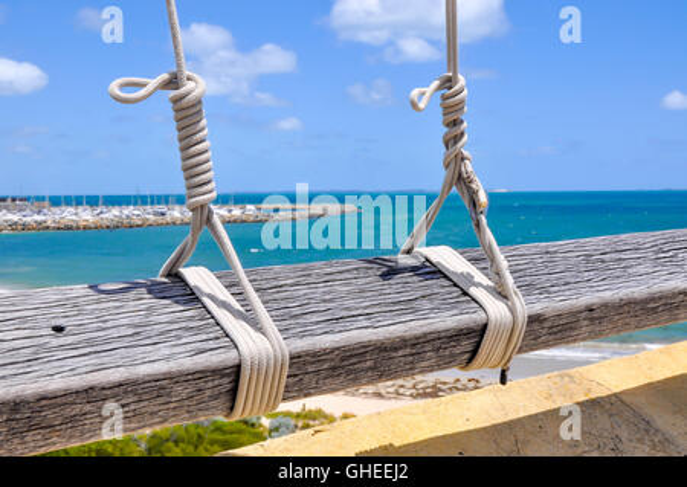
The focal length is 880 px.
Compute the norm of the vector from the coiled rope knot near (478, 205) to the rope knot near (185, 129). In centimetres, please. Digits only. 32.7
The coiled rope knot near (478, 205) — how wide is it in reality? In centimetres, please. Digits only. 9.7
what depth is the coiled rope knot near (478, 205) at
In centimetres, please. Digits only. 96.5
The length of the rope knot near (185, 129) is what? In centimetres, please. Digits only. 14.0
